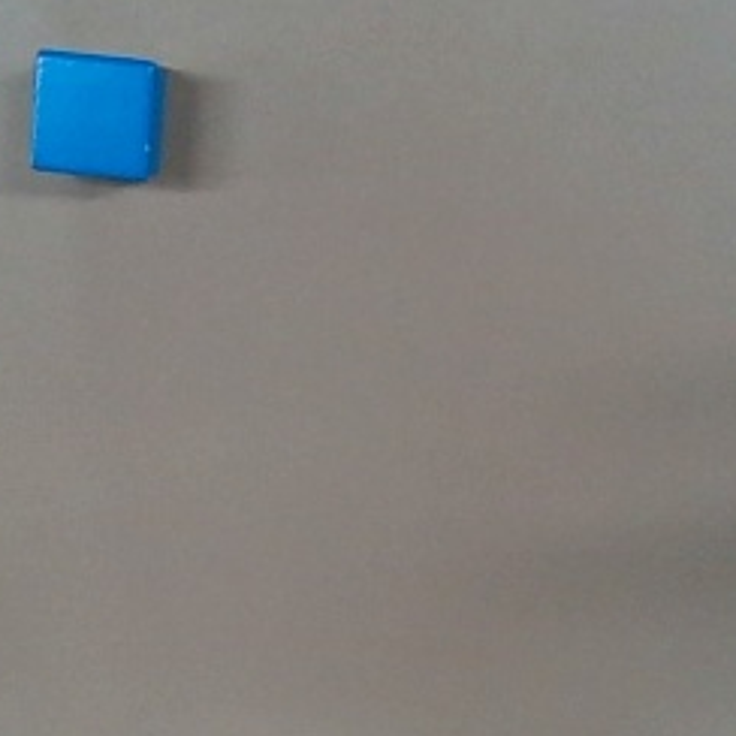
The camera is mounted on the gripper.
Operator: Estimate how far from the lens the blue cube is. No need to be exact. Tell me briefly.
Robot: Roughly 49cm.
